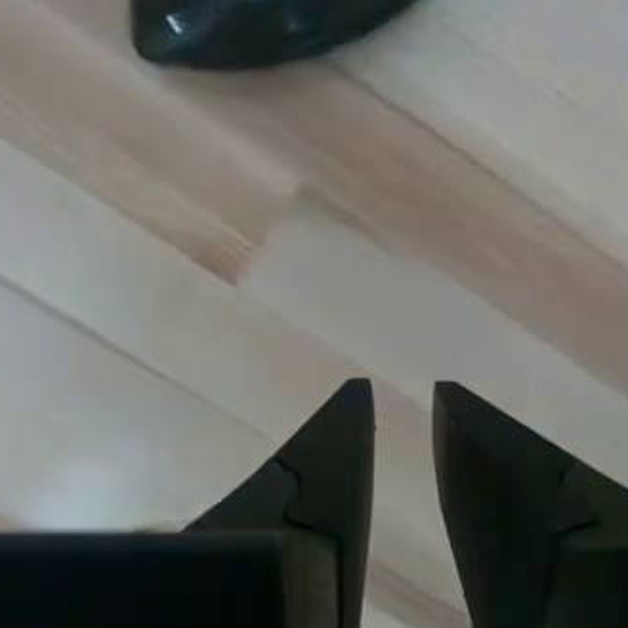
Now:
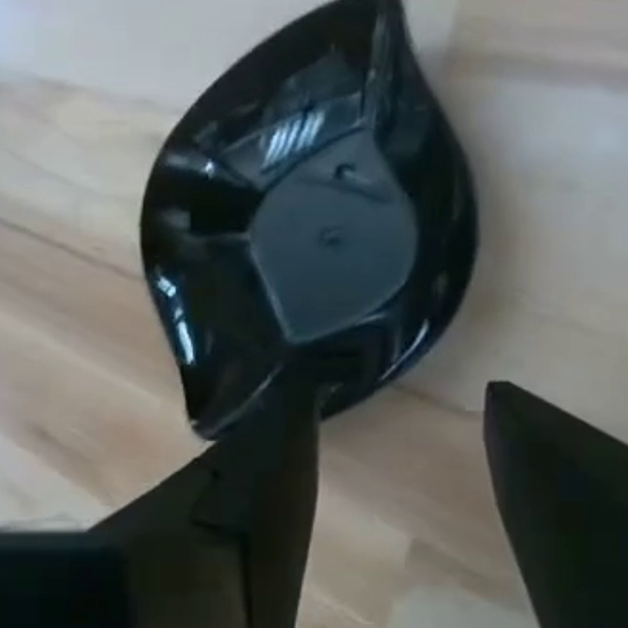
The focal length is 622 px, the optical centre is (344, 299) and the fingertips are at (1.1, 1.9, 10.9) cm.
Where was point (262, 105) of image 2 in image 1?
out of view
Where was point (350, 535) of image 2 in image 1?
[241, 165]
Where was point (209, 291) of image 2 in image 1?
out of view
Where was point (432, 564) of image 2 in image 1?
[312, 202]
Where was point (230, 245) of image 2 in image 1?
out of view
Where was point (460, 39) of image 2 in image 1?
out of view
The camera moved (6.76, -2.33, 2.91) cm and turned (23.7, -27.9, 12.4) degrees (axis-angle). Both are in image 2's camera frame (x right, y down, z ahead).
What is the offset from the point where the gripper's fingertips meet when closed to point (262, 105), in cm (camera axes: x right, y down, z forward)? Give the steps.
In image 1: out of view, so can't triangulate
Depth by eye: about 14.8 cm
Right of the camera = (x - centre x) * depth / focal length = (262 - 344) * 14.8 / 622 = -2.0 cm
Down from the camera = (y - centre y) * depth / focal length = (105 - 299) * 14.8 / 622 = -4.6 cm
From the fingertips = (right, down, depth) - fingertips = (-2.0, -4.6, 14.8) - (1.1, 1.9, 10.9) = (-3.1, -6.5, 3.9) cm
Between the fingers? no
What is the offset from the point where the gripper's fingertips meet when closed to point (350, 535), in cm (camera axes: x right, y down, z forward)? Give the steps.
In image 1: (241, 165)
Lens distortion: small
Corrected for the turn = (241, 165) rotated by (-23.7, 27.9, -12.4) degrees = (556, 421)
Disparity in x = 556 - 350 = 206 px
Pixels from centre = 556 - 344 = 212 px
Depth = (focal length * move right - pixels from centre * move ahead) / disparity = (622 * 6.76 - 212 * 2.91) / 206 = (4204.72 - 616.92) / 206 = 3587.8 / 206 = 17.4 cm
Right of the camera = (x - centre x) * depth / focal length = (350 - 344) * 17.4 / 622 = 0.2 cm
Down from the camera = (y - centre y) * depth / focal length = (535 - 299) * 17.4 / 622 = 6.6 cm
From the fingertips = (right, down, depth) - fingertips = (0.2, 6.6, 17.4) - (1.1, 1.9, 10.9) = (-0.9, 4.7, 6.5) cm
Between the fingers? no
